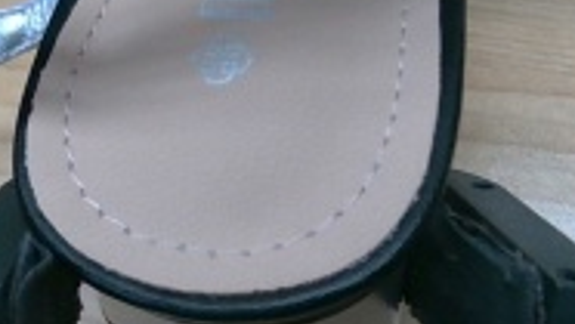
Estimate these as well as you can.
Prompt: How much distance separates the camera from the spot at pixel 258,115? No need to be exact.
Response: About 80 millimetres.

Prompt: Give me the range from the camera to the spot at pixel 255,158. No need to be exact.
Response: About 78 millimetres.

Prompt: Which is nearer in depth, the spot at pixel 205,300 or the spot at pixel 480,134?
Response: The spot at pixel 205,300.

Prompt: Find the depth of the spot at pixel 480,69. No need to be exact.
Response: About 146 millimetres.

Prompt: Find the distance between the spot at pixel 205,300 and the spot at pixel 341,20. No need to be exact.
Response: About 39 millimetres.

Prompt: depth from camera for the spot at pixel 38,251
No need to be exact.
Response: About 75 millimetres.

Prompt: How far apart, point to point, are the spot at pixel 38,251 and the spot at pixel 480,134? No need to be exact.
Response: About 94 millimetres.

